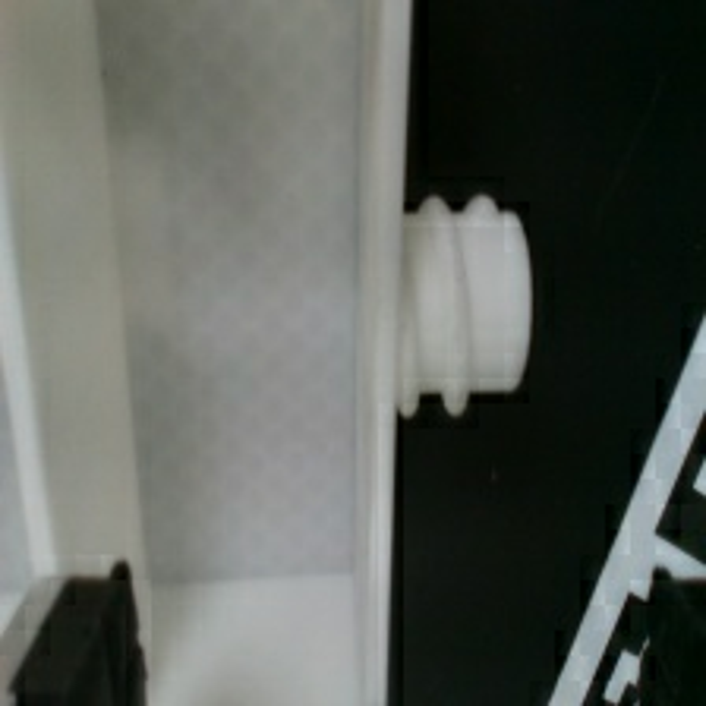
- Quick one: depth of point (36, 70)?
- 3.4 inches.
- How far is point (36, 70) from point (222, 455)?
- 2.6 inches.
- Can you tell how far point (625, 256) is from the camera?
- 5.2 inches.
